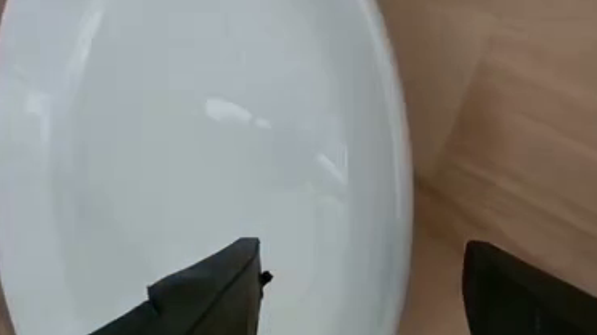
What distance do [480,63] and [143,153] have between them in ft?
0.452

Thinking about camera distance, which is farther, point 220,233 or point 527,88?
point 220,233

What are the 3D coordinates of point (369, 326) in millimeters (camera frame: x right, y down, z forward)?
(20, 44, 144)

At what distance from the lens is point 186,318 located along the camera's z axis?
0.230 ft

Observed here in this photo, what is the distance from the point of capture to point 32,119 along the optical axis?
25.1 cm

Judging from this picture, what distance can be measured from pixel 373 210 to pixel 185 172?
84 mm

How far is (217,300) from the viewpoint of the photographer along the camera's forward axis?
0.256 ft

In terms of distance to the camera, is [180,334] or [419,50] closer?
[180,334]

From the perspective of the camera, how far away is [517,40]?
0.131 meters

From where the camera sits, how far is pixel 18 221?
0.255 m

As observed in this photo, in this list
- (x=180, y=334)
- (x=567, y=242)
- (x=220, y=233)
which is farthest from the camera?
(x=220, y=233)

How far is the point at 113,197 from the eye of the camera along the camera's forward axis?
0.231 metres

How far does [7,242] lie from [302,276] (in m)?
0.172

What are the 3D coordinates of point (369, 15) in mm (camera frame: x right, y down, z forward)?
(18, -38, 129)

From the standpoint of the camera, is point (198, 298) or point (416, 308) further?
point (416, 308)

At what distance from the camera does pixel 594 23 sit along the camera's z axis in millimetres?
121

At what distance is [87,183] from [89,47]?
0.203ft

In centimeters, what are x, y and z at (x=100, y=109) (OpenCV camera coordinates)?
(-8.8, -2.6, 23.2)

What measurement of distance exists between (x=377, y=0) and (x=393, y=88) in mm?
41

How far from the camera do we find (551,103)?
127 millimetres

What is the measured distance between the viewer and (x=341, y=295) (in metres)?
0.154

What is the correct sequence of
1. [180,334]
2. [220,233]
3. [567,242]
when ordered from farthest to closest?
[220,233] → [567,242] → [180,334]
